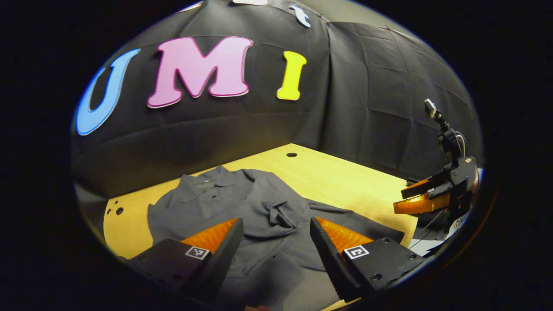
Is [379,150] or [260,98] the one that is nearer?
[260,98]

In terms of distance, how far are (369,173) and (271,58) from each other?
713 millimetres

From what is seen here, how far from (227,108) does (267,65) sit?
268 millimetres

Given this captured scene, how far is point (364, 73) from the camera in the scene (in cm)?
57.8

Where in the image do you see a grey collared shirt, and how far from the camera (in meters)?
(242, 207), 0.316 meters

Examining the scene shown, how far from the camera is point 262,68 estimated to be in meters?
0.444

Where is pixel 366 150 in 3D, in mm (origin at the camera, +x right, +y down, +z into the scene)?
(612, -61, 802)

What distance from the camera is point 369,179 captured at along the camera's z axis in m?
0.477

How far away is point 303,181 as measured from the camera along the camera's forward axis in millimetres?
471

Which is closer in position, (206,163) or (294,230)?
(294,230)

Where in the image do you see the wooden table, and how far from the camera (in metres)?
(345, 182), 0.466 metres

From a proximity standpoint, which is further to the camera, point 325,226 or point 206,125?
point 206,125

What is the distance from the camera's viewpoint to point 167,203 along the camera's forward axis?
0.999 ft

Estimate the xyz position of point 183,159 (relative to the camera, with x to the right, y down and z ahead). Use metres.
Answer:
(-0.353, 0.003, 0.441)

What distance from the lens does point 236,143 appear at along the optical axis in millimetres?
546

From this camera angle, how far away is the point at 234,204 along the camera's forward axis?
0.326m

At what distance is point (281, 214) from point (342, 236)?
215 millimetres

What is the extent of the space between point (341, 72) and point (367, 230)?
880 mm

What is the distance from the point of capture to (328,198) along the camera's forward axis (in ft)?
1.281
